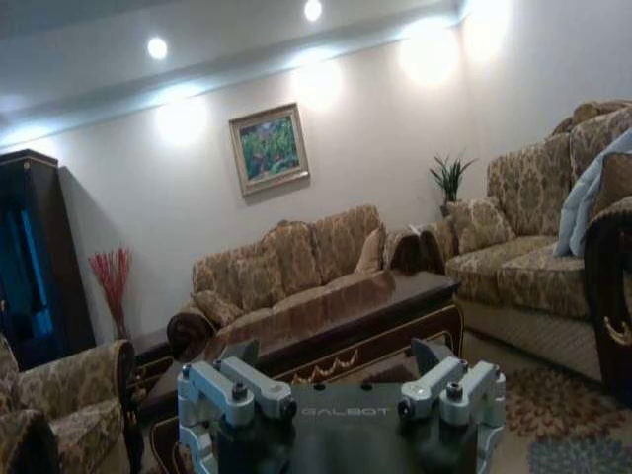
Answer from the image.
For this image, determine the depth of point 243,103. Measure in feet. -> 12 feet
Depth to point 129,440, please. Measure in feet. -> 7 feet
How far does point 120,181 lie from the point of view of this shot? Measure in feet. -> 11 feet
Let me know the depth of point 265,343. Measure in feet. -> 6 feet
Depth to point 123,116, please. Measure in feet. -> 11 feet
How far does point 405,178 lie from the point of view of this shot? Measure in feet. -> 13 feet
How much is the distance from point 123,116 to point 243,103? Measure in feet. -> 4 feet
